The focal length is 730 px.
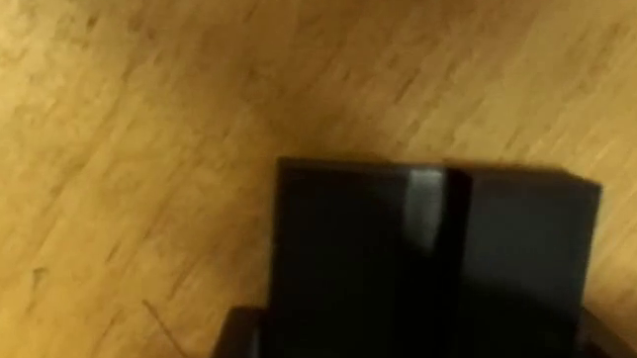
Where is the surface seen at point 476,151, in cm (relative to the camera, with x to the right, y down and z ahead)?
(3.3, -0.5, 15.6)

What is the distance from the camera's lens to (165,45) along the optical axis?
146 mm

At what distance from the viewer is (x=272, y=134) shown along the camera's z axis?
0.151m

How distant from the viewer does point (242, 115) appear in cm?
15.0

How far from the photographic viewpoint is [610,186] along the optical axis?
16.0 cm

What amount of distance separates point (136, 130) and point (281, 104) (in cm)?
3.0

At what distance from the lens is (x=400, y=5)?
14.9cm

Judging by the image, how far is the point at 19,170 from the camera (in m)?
0.147

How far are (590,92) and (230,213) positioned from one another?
0.078m

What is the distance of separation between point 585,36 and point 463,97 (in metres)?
0.027

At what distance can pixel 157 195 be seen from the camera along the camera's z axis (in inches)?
5.93

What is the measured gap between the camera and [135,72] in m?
0.146

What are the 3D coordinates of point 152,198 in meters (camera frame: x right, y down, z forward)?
(-0.035, 0.004, 0.151)

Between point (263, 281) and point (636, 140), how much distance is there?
0.084 metres
